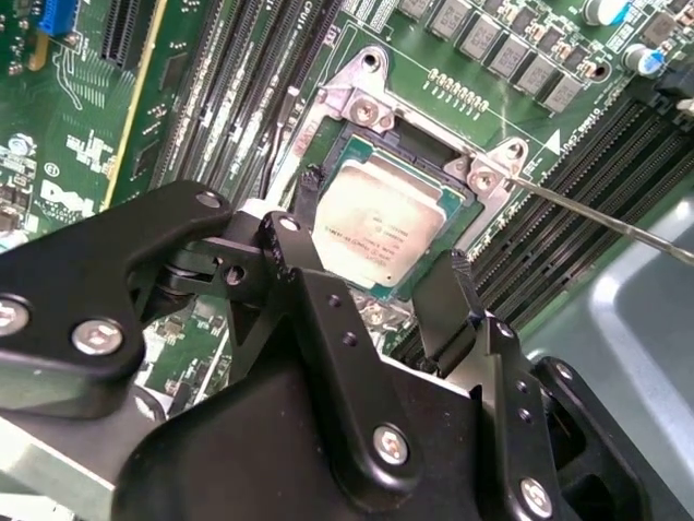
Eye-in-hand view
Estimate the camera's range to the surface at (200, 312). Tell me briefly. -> Close to 7.5 inches.
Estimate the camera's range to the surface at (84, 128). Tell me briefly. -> Close to 5.7 inches.
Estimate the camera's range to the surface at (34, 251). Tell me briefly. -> Close to 2.6 inches.
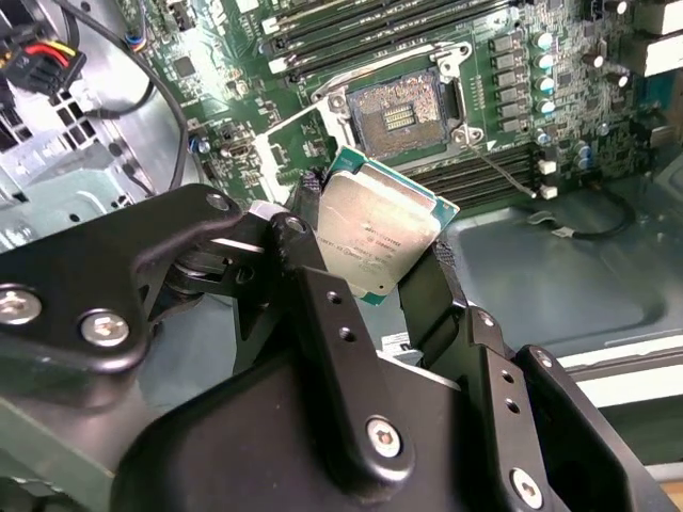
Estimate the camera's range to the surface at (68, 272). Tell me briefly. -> Close to 2.6 inches.
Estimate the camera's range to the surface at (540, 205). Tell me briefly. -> Close to 12.2 inches.
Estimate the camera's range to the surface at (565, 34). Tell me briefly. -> Close to 9.8 inches.
